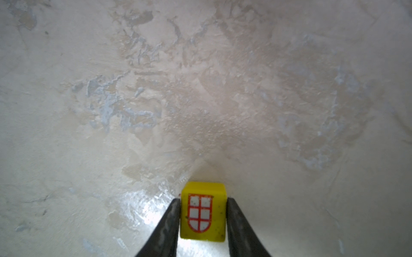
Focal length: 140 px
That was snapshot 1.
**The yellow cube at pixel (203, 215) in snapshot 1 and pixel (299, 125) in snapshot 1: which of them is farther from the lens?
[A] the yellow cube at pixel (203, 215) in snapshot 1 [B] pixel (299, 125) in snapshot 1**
B

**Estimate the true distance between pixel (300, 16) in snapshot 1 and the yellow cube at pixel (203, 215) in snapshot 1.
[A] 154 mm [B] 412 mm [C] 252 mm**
A

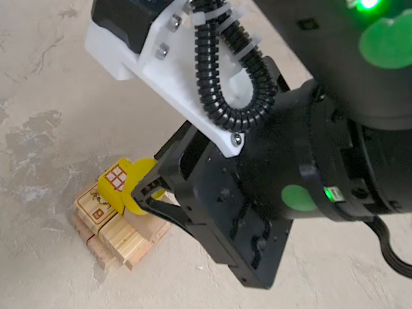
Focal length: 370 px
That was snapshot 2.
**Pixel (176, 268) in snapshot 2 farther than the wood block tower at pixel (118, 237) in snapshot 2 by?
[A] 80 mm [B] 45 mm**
B

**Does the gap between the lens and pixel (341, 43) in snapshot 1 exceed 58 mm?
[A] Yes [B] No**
A

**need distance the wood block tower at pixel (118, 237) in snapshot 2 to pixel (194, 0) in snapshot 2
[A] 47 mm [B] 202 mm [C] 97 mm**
B

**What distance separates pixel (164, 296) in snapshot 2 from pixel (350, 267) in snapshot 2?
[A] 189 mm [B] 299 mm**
A

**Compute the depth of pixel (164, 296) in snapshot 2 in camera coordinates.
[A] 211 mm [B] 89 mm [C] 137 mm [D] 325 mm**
D

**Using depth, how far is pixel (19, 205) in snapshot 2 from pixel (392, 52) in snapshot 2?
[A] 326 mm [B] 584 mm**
A

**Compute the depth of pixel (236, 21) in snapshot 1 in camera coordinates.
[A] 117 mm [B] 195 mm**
A

